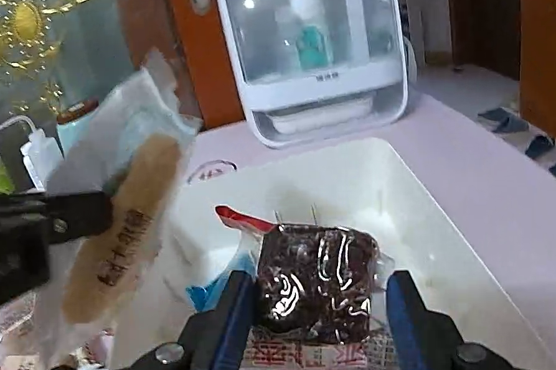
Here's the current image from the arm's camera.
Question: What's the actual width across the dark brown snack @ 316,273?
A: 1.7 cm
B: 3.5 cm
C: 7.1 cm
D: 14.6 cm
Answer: B

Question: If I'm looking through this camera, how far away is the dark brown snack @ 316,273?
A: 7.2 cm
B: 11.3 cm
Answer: B

